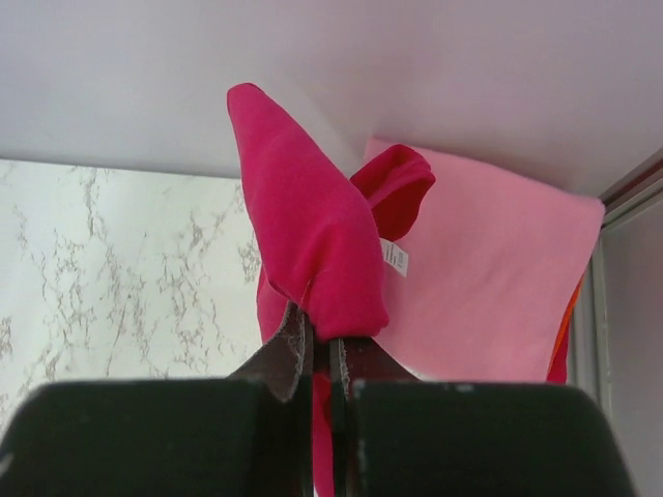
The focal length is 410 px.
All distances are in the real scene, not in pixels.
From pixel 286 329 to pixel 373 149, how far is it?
346 mm

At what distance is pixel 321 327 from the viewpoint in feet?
0.358

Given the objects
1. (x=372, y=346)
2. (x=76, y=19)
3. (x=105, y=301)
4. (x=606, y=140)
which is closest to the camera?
(x=372, y=346)

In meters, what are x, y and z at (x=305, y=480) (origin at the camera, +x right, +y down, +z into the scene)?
(-0.004, 0.042, 0.072)

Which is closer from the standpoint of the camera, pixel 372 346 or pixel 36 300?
pixel 372 346

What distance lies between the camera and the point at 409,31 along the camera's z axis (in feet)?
0.968

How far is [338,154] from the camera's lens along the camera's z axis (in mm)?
472

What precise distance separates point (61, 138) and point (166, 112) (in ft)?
0.640

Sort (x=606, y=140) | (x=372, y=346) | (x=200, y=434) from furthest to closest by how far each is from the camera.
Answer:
(x=606, y=140) > (x=372, y=346) > (x=200, y=434)

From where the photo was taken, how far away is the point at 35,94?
0.439m

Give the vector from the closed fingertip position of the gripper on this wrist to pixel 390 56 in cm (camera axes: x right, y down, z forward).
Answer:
(5.0, -17.4, 17.1)

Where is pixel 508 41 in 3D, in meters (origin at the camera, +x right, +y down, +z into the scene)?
(0.130, -0.151, 0.291)

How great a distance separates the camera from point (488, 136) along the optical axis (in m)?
0.399

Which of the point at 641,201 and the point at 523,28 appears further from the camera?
the point at 641,201

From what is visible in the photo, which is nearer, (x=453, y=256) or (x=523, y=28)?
(x=523, y=28)

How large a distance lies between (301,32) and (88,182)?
413mm

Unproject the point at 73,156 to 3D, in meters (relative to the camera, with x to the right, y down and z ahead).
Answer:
(-0.365, -0.132, 0.570)

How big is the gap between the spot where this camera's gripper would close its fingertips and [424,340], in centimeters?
26.0

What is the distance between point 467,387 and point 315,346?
0.071 m

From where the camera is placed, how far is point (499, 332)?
37.3 cm

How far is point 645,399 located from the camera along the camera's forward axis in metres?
0.396

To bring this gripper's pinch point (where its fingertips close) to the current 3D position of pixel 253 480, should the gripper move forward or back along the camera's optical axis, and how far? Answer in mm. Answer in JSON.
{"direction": "back", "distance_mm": 111}

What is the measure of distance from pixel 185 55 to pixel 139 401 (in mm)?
381

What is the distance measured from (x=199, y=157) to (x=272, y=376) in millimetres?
492

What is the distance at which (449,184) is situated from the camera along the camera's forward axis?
409mm

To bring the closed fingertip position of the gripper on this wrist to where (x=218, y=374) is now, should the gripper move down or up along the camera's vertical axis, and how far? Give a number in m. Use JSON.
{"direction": "down", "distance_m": 0.124}

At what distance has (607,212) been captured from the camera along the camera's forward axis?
0.466 metres
